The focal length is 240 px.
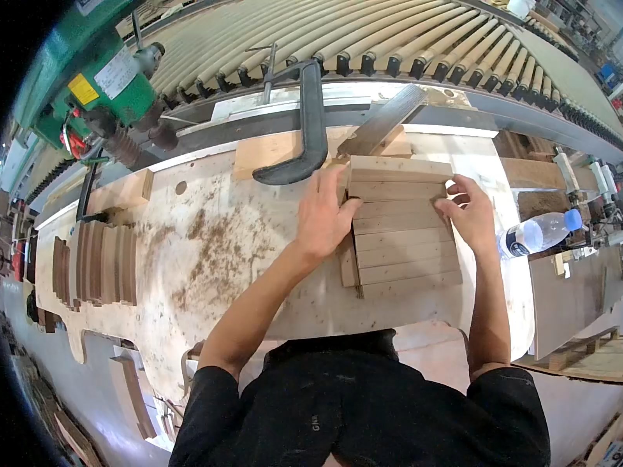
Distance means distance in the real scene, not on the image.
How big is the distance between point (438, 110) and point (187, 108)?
1056 millimetres

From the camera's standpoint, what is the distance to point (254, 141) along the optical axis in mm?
474

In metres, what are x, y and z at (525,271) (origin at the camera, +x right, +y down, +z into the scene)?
(0.479, 0.086, 0.378)

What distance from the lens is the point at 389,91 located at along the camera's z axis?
556 mm

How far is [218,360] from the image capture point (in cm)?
29.9

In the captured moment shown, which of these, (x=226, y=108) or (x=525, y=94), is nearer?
(x=226, y=108)

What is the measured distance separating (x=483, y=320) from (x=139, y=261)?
2.378 feet

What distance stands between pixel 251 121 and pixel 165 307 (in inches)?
17.80

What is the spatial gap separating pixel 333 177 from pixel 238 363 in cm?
31.5

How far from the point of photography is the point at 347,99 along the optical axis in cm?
48.4

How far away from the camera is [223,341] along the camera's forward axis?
0.31 metres

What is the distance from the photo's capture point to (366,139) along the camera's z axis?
1.426ft

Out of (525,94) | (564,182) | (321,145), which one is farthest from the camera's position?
(525,94)

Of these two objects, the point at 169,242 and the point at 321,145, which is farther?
the point at 169,242

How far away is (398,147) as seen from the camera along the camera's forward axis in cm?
44.1

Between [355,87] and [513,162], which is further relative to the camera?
[513,162]

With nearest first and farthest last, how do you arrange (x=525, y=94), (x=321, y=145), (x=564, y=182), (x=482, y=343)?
(x=482, y=343) < (x=321, y=145) < (x=564, y=182) < (x=525, y=94)

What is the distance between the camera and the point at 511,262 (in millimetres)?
387

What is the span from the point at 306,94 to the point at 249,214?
28.4cm

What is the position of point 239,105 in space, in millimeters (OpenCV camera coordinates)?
(-216, -354, 583)

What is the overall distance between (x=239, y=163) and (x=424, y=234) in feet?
1.28

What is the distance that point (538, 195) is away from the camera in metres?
0.86

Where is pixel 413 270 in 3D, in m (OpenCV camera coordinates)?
(0.160, 0.059, 0.351)
